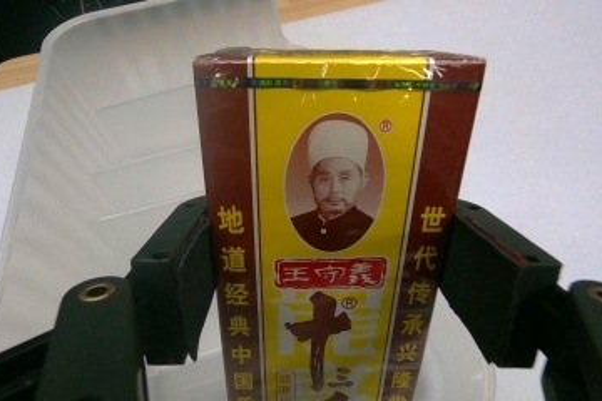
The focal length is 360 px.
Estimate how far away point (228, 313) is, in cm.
9.1
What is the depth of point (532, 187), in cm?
22.1
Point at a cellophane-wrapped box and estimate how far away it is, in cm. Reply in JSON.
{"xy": [336, 127], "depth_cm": 7.4}
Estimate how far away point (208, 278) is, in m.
0.083
